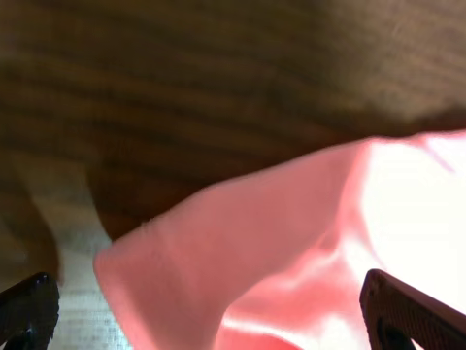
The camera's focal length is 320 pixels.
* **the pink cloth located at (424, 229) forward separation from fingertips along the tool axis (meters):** 0.04
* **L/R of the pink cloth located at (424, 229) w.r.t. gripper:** right
